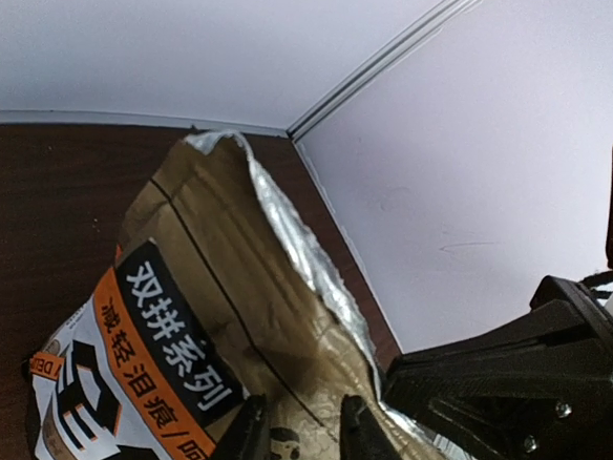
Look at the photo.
Up-down offset from the TCP line to the bag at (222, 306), per the wrist camera?
2.9 centimetres up

Determine the left-right offset of the bag from the fingertips.
2.3 centimetres to the left

